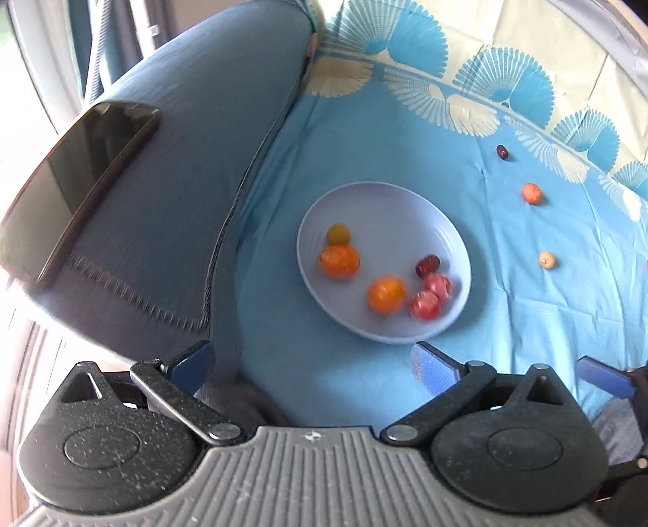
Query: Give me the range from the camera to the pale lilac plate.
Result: 35.6 centimeters
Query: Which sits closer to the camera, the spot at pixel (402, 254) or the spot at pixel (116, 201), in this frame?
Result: The spot at pixel (116, 201)
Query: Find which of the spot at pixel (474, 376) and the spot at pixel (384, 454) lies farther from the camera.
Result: The spot at pixel (474, 376)
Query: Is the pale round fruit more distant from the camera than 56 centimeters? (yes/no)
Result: No
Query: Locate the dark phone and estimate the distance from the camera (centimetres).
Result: (81, 190), 15.0 centimeters
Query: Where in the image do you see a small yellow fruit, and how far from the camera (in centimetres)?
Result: (338, 233), 32.2 centimeters
